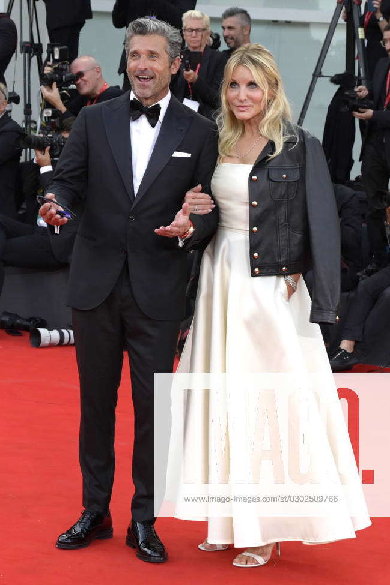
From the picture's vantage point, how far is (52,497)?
21.6 ft

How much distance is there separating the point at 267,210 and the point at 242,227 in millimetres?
138

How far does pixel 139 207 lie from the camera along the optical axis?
5.49 metres

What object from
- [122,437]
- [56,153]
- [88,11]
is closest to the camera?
[122,437]

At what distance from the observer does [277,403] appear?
5.57m

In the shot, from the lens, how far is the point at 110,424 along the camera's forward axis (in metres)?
5.83

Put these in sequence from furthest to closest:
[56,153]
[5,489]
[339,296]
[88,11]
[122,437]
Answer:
[88,11]
[56,153]
[122,437]
[5,489]
[339,296]

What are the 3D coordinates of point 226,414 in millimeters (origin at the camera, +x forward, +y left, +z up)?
(5584, -104, -407)

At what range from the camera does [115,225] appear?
18.2 feet

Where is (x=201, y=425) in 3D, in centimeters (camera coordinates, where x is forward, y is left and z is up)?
(565, -2, -45)

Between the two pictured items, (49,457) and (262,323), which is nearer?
(262,323)

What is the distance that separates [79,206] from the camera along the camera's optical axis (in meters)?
5.76

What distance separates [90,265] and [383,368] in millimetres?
6141

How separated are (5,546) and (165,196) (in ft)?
4.21

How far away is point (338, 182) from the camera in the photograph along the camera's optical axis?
45.3ft

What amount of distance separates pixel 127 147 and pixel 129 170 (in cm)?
9

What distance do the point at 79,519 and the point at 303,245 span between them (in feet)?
4.02

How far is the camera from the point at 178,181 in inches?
219

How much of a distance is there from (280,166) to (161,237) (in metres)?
0.46

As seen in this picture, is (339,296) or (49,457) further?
(49,457)

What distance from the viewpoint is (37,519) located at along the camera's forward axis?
6120 millimetres

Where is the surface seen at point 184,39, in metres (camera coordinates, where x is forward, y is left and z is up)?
(14.43, 0.09, 2.17)
